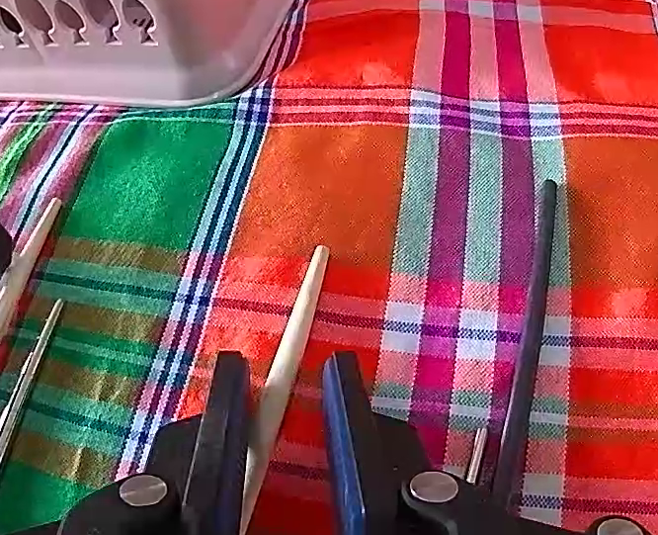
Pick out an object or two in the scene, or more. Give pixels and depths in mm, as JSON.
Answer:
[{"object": "pale wooden chopstick", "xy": [285, 347], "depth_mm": 134}]

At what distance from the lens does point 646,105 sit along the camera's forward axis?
0.517 ft

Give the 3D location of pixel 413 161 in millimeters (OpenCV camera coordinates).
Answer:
(22, -28, 158)

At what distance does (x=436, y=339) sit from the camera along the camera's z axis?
0.435ft

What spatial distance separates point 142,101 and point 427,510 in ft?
0.52

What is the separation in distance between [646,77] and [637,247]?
0.212 feet

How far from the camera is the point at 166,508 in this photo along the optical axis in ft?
0.24

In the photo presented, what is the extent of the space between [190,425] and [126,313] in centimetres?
6.0

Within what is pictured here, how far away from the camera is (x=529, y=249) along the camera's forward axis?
0.459 ft

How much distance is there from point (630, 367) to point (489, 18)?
124 mm

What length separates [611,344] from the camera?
0.409 feet

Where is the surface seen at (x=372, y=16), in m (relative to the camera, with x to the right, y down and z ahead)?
(0.016, -0.085, 0.195)

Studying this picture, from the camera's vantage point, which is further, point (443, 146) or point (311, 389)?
point (443, 146)

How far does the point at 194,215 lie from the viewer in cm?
16.0

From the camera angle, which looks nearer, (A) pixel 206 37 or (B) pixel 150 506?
(B) pixel 150 506

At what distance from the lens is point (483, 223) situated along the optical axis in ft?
0.48

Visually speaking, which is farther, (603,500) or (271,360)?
(271,360)

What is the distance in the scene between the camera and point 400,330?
0.14 m
